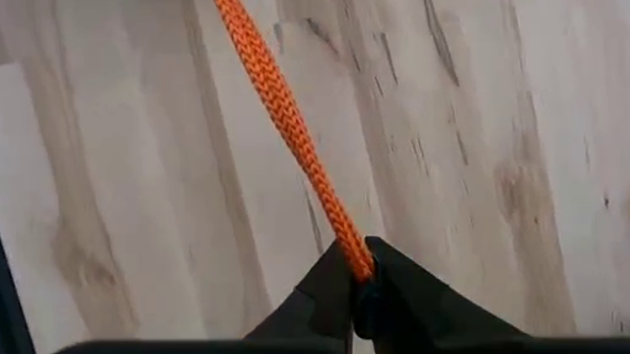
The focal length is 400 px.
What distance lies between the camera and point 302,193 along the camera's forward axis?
0.869 feet

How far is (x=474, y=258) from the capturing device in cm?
28.8

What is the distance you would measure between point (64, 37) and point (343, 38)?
0.560 ft

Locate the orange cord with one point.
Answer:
(282, 119)

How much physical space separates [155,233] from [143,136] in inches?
2.40

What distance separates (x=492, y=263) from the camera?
0.291 m

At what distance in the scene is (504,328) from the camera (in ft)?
0.199

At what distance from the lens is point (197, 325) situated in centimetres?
25.4

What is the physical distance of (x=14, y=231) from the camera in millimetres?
234

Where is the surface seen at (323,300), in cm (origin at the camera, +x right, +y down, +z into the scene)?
(0.1, 2.1, 6.8)

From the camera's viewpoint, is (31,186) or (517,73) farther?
(517,73)

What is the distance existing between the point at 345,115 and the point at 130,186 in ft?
0.475

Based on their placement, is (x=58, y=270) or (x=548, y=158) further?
(x=548, y=158)

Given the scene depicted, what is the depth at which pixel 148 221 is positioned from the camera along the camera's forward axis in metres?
0.248

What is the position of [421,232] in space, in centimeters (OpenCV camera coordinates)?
(7.5, 3.9, 28.0)

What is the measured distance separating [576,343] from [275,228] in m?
0.234

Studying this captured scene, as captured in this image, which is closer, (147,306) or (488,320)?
(488,320)

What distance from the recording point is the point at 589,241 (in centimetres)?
30.5
